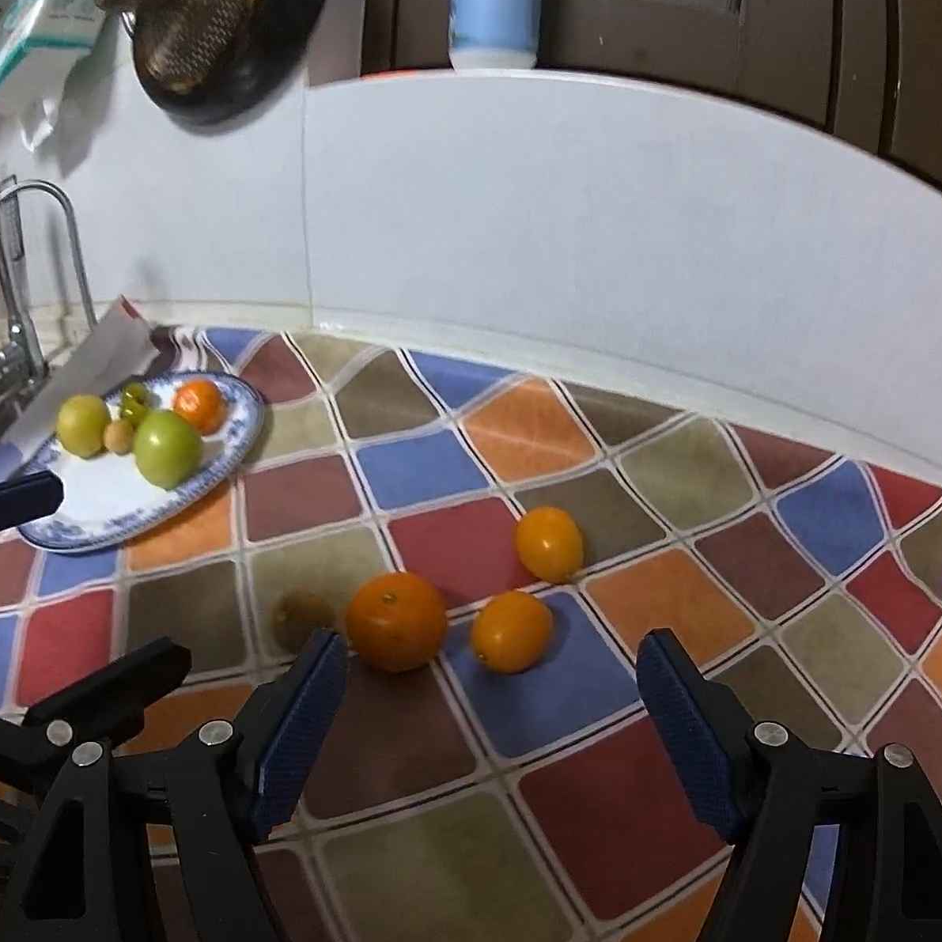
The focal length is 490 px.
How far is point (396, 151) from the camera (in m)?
0.262
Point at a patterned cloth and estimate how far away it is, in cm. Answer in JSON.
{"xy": [478, 826], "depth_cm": 14.6}
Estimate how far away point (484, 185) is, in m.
0.263
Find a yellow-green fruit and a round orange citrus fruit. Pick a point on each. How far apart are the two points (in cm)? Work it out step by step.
Yellow-green fruit: pixel (83, 418), depth ≈ 26.5 cm
Round orange citrus fruit: pixel (395, 618), depth ≈ 17.9 cm
Offset in the image plane ≈ 28.9 cm
Depth offset = 26.5 - 17.9 = 8.6 cm
Total distance = sqrt(offset in the image plane^2 + depth offset^2) = sqrt(28.9^2 + 8.6^2) = 30.2 cm
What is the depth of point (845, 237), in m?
0.203
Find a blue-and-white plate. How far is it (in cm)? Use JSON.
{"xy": [110, 504], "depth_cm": 24.8}
